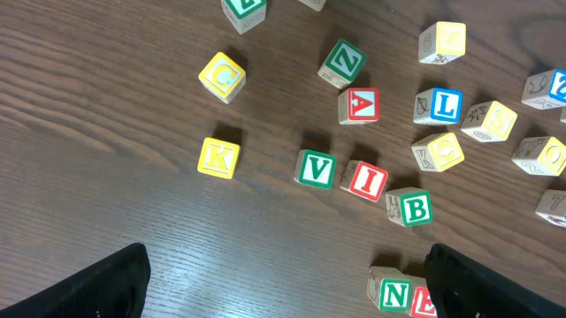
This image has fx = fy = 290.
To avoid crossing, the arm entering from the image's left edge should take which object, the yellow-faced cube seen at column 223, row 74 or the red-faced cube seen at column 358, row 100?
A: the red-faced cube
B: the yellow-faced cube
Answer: B: the yellow-faced cube
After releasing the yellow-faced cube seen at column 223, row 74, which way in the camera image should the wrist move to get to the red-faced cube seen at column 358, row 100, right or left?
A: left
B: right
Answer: B: right
